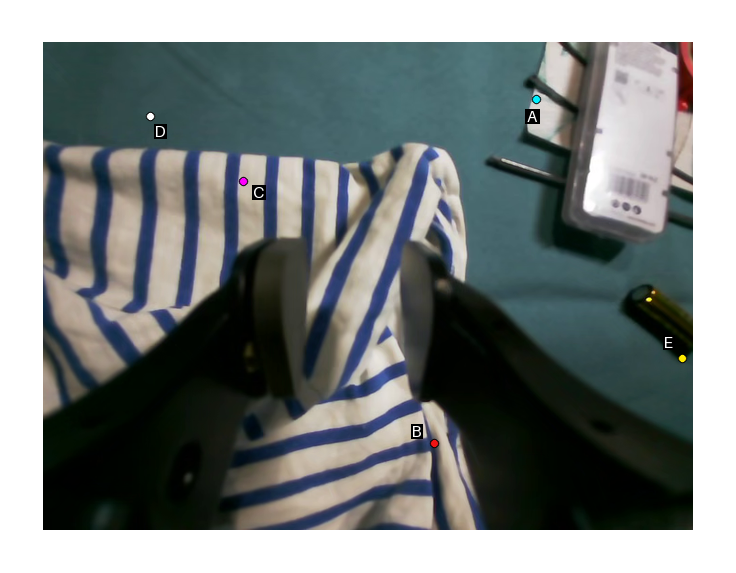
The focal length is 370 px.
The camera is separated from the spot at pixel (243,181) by seven inches.
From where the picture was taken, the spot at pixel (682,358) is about nine inches away.
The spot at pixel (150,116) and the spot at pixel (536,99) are eight inches apart.
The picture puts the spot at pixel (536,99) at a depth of nine inches.
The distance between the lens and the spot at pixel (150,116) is seven inches.
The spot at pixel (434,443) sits seven inches from the camera.
